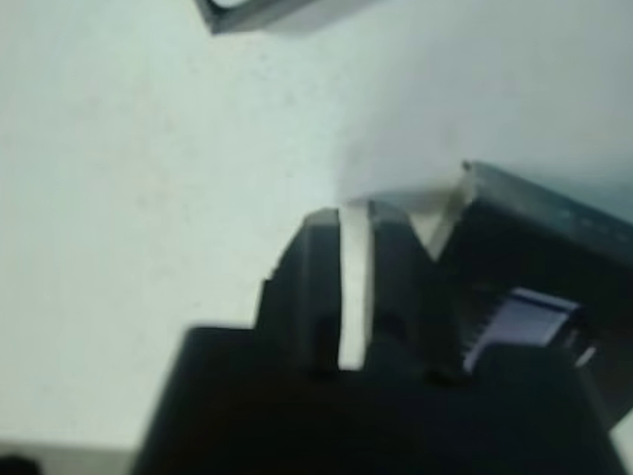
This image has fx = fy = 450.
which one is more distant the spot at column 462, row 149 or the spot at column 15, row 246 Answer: the spot at column 15, row 246
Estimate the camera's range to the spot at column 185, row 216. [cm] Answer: approx. 14.4 centimeters
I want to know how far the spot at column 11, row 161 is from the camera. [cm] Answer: approx. 15.9 centimeters
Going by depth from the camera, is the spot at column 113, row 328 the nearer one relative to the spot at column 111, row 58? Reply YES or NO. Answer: NO
